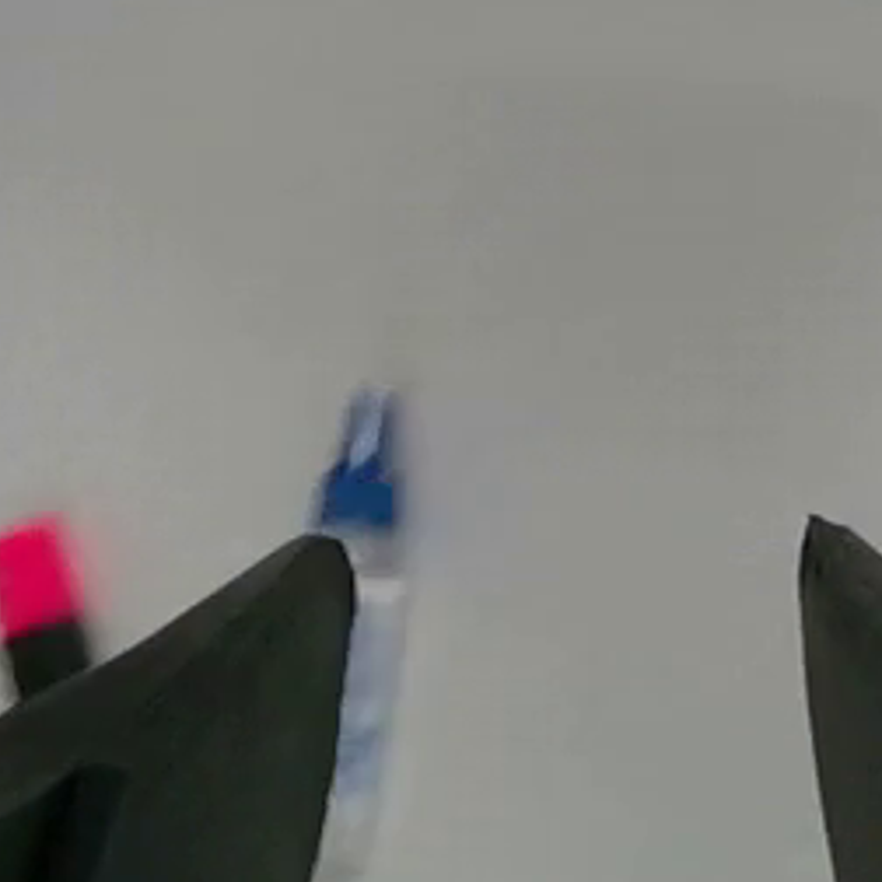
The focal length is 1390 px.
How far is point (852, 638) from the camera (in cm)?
11.8
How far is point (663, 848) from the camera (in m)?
0.355
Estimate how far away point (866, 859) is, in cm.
11.4
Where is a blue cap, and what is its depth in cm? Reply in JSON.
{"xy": [362, 477], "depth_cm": 40.4}
